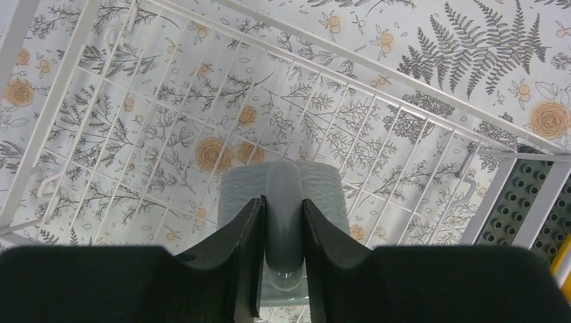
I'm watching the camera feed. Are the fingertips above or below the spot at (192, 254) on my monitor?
Above.

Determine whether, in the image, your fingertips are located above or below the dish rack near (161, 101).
Below.

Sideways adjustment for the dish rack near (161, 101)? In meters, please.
Left 0.133 m.

